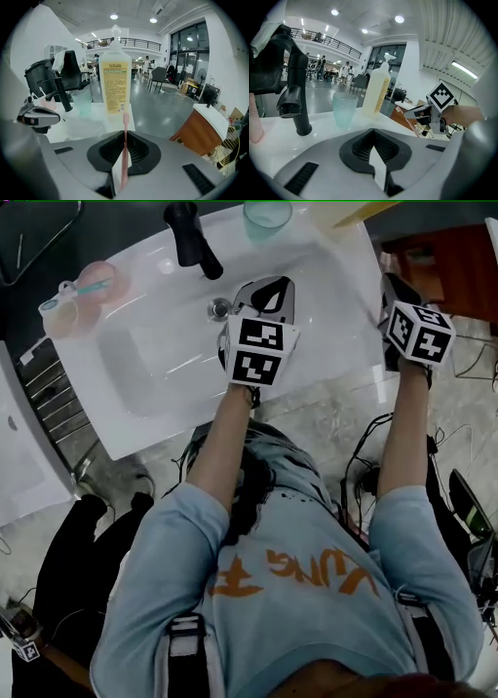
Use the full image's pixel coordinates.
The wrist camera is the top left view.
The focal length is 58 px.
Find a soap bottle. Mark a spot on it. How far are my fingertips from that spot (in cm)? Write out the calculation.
Where the fingertips would meet: pixel (122, 129), depth ~ 10.7 cm
Soap bottle: pixel (115, 78), depth ~ 16.0 cm
Ahead = object depth - fingertip depth = 16.0 - 10.7 = 5.3 cm
Right of the fingertips ~ -2.4 cm
Down from the fingertips ~ -11.9 cm
Straight-line distance = sqrt(ahead**2 + right**2 + down**2) = sqrt(5.3**2 + (-2.4)**2 + (-11.9)**2) = 13.2 cm
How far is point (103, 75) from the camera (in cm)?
15.1
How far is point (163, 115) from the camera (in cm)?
104.5
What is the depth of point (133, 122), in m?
0.216
